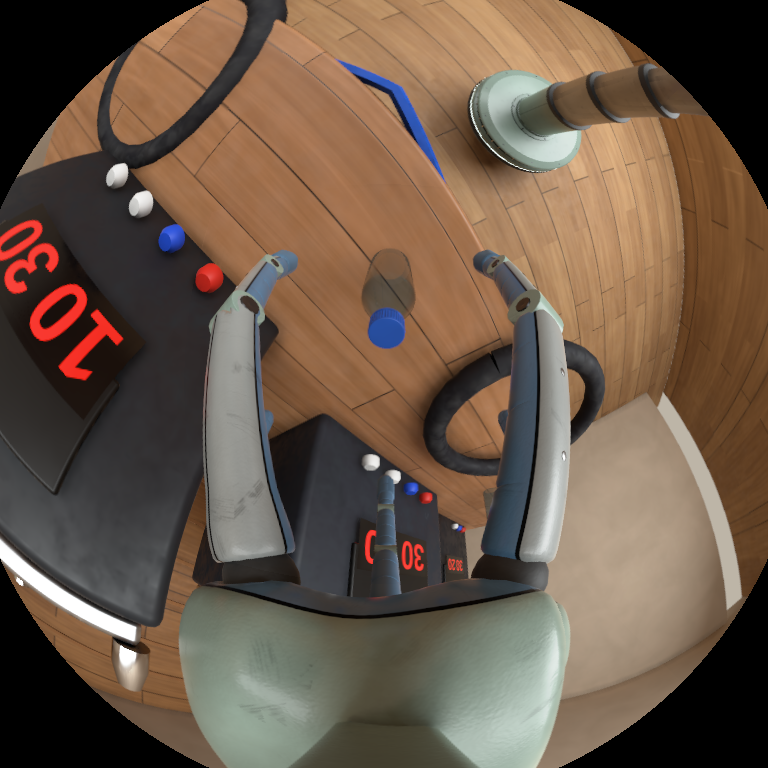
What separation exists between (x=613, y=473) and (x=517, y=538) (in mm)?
2593

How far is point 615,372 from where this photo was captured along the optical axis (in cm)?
147.5

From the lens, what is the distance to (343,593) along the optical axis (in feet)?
1.243

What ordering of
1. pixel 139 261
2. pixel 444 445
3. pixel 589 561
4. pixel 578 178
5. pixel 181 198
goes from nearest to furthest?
1. pixel 139 261
2. pixel 181 198
3. pixel 444 445
4. pixel 578 178
5. pixel 589 561

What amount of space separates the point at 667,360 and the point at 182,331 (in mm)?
3152

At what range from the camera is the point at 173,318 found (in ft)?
0.825

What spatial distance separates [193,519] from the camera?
3.764 feet

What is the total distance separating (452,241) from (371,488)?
57.4 cm

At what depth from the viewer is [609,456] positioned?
63.18 inches

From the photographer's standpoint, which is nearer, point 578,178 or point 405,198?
point 405,198

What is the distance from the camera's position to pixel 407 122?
0.695 feet

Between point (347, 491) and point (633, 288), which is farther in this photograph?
point (633, 288)

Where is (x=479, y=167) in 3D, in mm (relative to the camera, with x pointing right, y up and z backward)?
(412, 935, -762)

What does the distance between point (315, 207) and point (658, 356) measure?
2.749m

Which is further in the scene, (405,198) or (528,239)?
(528,239)

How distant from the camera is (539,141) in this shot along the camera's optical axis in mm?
470

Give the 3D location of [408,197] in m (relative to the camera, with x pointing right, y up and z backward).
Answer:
(0.034, 0.257, -0.284)

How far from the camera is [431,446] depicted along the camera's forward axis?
23.11 inches

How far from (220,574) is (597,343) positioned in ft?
7.340

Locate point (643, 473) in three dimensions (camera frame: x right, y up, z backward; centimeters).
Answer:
(224.6, -77.5, -127.2)

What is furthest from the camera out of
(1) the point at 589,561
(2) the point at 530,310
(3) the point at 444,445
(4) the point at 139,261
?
(1) the point at 589,561

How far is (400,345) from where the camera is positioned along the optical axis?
1.506 ft

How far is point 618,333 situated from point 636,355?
1.403ft
